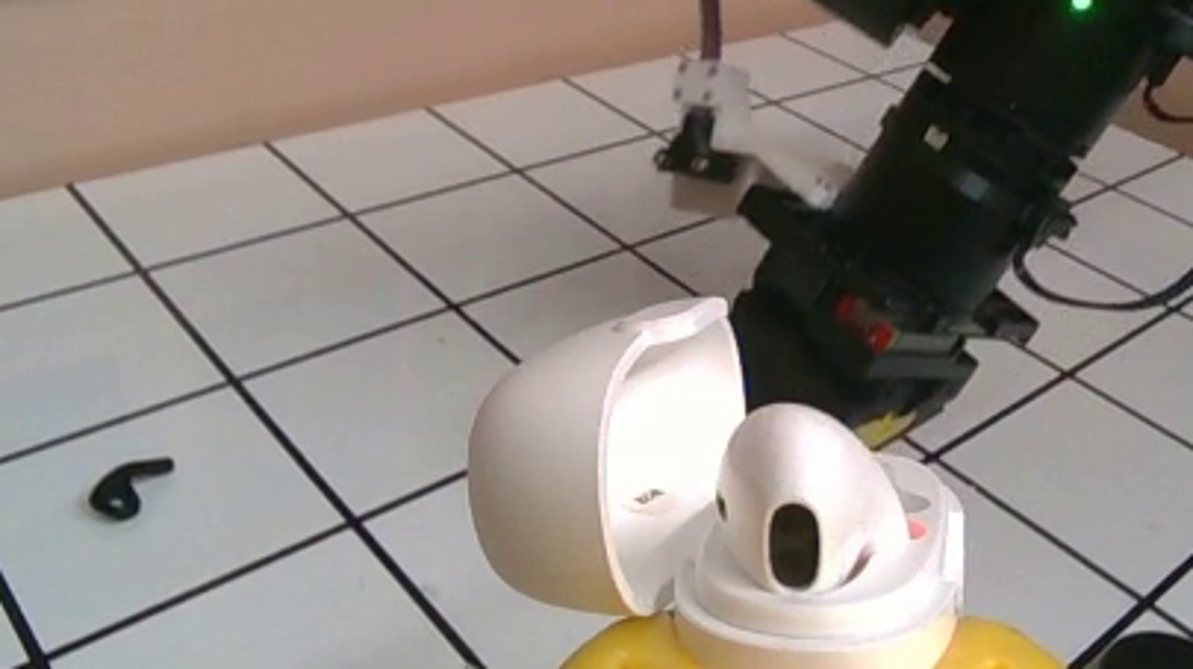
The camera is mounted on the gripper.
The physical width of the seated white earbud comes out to 13 millimeters.
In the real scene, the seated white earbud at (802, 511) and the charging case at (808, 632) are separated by 8 millimeters, point to point.
